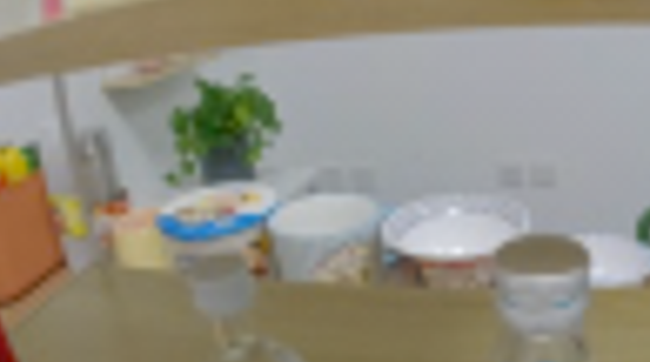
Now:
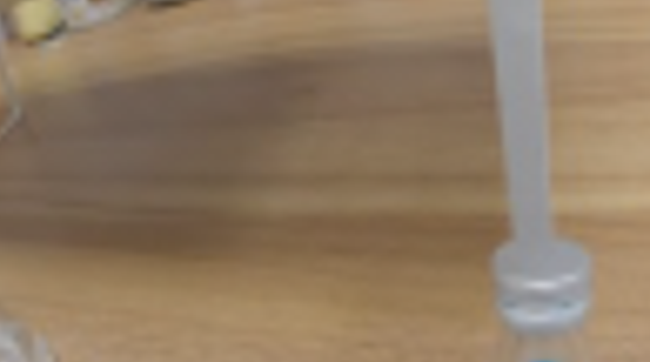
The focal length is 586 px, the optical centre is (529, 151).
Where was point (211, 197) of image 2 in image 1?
out of view
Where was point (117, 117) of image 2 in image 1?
out of view
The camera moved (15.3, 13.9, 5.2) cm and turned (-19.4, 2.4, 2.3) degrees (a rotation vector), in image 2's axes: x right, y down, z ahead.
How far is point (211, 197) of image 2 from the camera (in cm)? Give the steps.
Match in image 1: out of view, so can't triangulate
Depth by eye ≈ 27.9 cm
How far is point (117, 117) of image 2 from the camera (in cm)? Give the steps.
Match in image 1: out of view, so can't triangulate
Depth by eye ≈ 35.6 cm
